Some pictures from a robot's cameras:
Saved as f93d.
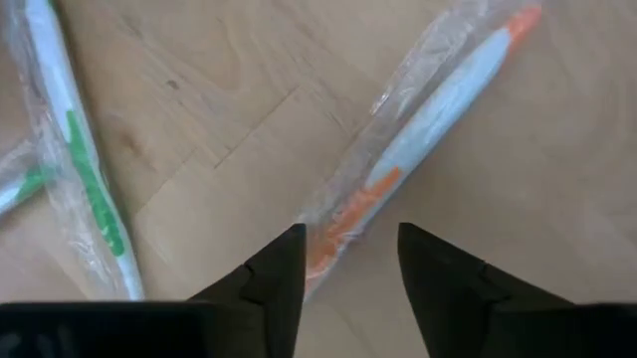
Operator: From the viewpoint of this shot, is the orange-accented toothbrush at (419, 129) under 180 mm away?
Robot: Yes
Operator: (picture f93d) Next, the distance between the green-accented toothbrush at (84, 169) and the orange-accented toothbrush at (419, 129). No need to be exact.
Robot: 139 mm
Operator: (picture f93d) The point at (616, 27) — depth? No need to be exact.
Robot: 92 mm
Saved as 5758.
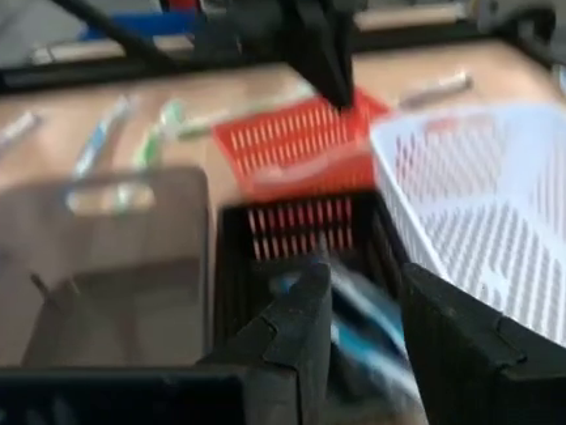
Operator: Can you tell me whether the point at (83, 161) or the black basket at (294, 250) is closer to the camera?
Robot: The black basket at (294, 250)
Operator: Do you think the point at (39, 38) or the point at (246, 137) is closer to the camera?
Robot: The point at (246, 137)
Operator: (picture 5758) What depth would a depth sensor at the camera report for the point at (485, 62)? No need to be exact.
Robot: 561 mm
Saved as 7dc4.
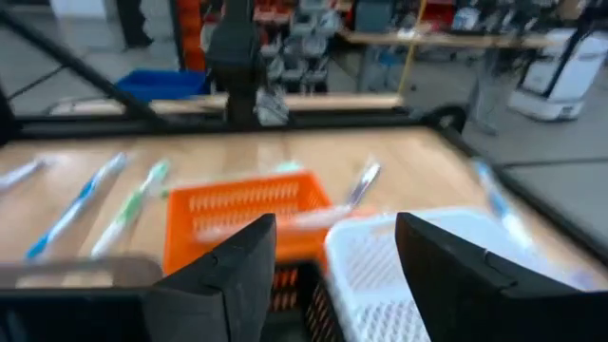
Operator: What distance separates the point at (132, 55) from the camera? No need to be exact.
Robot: 3792 mm
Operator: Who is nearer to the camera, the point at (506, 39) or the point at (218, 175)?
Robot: The point at (218, 175)
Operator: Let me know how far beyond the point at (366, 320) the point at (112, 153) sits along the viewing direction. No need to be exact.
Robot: 202 mm
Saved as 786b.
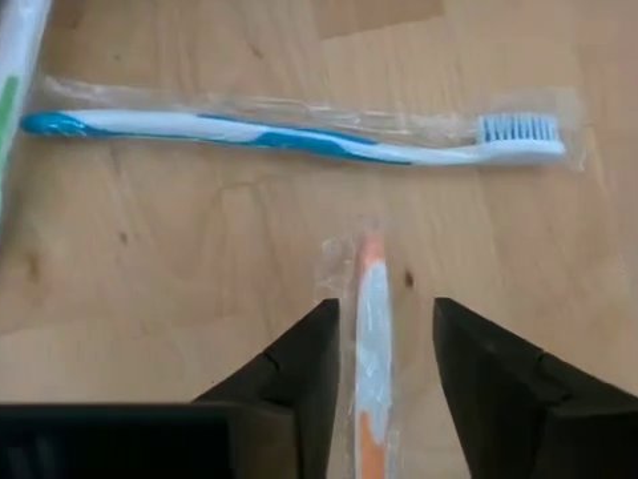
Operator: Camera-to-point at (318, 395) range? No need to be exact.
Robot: 71 mm
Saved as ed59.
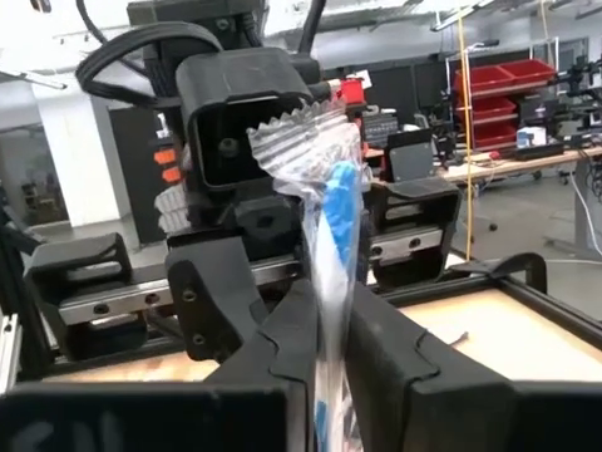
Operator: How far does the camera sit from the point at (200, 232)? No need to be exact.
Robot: 172 mm
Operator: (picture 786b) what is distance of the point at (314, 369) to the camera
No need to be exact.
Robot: 68 mm
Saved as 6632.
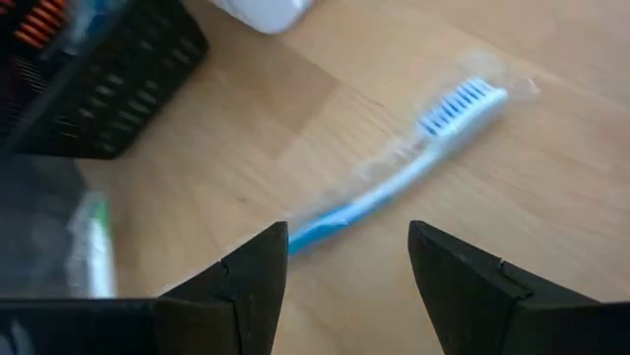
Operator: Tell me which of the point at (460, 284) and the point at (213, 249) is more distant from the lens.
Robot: The point at (213, 249)
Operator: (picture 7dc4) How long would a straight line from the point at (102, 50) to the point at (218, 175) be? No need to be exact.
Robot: 4499 mm
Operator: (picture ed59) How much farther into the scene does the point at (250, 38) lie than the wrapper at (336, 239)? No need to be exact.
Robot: 104 mm
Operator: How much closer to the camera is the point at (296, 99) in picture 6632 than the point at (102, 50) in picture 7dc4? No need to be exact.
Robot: 3710 mm
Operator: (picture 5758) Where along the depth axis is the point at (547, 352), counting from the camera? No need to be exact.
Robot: 58 mm
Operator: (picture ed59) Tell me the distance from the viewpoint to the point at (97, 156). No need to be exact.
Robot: 4874 mm
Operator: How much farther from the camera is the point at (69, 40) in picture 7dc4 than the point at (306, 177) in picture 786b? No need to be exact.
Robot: 3678 mm
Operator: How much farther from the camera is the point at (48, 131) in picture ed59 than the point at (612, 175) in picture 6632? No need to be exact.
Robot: 4612 mm
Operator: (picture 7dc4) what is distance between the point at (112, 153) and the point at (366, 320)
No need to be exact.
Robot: 429 mm
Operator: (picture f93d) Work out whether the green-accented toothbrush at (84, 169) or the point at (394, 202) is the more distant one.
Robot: The green-accented toothbrush at (84, 169)
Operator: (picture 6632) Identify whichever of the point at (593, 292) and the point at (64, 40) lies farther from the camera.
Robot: The point at (64, 40)
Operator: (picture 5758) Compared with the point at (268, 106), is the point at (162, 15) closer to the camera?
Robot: No
